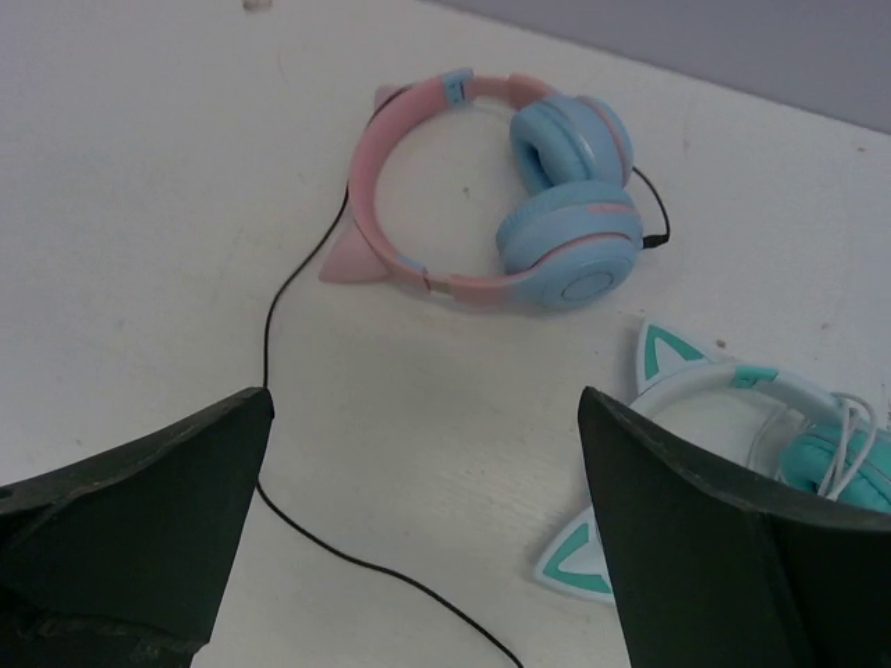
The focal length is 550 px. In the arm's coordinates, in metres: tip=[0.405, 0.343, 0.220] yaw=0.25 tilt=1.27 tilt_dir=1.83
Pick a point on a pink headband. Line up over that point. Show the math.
Pink headband: at (364, 253)
Going straight down, the gripper lands at: (444, 491)
Gap right in the picture ≈ -0.056 m
Gap up in the picture ≈ 0.153 m
Picture right, in the arm's axes = (cos(yaw), sin(yaw)) = (cos(0.25), sin(0.25)) = (0.969, 0.247)
Picture up, in the arm's axes = (-sin(yaw), cos(yaw)) = (-0.247, 0.969)
Move = gap right × picture right + gap up × picture up = -0.056 × (0.969, 0.247) + 0.153 × (-0.247, 0.969) = (-0.092, 0.134) m
New position = tip + move = (0.405, 0.343) + (-0.092, 0.134) = (0.313, 0.477) m
Length of the move = √((-0.092)² + 0.134²) = 0.163 m
Lined up to begin with (within 0.02 m)? 0.163 ≥ 0.02, so no
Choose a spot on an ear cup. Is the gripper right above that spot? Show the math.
Ear cup: at (554, 131)
Going straight down, the gripper lands at: (444, 491)
Gap right in the picture ≈ 0.067 m
Gap up in the picture ≈ 0.207 m
Picture right, in the arm's axes = (cos(yaw), sin(yaw)) = (cos(0.25), sin(0.25)) = (0.969, 0.247)
Picture up, in the arm's axes = (-sin(yaw), cos(yaw)) = (-0.247, 0.969)
Move = gap right × picture right + gap up × picture up = 0.067 × (0.969, 0.247) + 0.207 × (-0.247, 0.969) = (0.014, 0.217) m
New position = tip + move = (0.405, 0.343) + (0.014, 0.217) = (0.419, 0.560) m
Length of the move = √(0.014² + 0.217²) = 0.217 m
Lined up (within 0.02 m)? 0.217 ≥ 0.02, so no
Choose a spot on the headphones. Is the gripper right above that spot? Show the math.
Headphones: at (571, 244)
Going straight down, the gripper lands at: (444, 491)
Gap right in the picture ≈ 0.072 m
Gap up in the picture ≈ 0.127 m
Picture right, in the arm's axes = (cos(yaw), sin(yaw)) = (cos(0.25), sin(0.25)) = (0.969, 0.247)
Picture up, in the arm's axes = (-sin(yaw), cos(yaw)) = (-0.247, 0.969)
Move = gap right × picture right + gap up × picture up = 0.072 × (0.969, 0.247) + 0.127 × (-0.247, 0.969) = (0.038, 0.141) m
New position = tip + move = (0.405, 0.343) + (0.038, 0.141) = (0.443, 0.484) m
Length of the move = √(0.038² + 0.141²) = 0.146 m
Lined up (within 0.02 m)? 0.146 ≥ 0.02, so no
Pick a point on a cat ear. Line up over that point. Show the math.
Cat ear: at (666, 351)
Going straight down, the gripper lands at: (444, 491)
Gap right in the picture ≈ 0.137 m
Gap up in the picture ≈ 0.083 m
Picture right, in the arm's axes = (cos(yaw), sin(yaw)) = (cos(0.25), sin(0.25)) = (0.969, 0.247)
Picture up, in the arm's axes = (-sin(yaw), cos(yaw)) = (-0.247, 0.969)
Move = gap right × picture right + gap up × picture up = 0.137 × (0.969, 0.247) + 0.083 × (-0.247, 0.969) = (0.112, 0.114) m
New position = tip + move = (0.405, 0.343) + (0.112, 0.114) = (0.517, 0.457) m
Length of the move = √(0.112² + 0.114²) = 0.160 m
Lined up to begin with (within 0.02 m)? 0.160 ≥ 0.02, so no
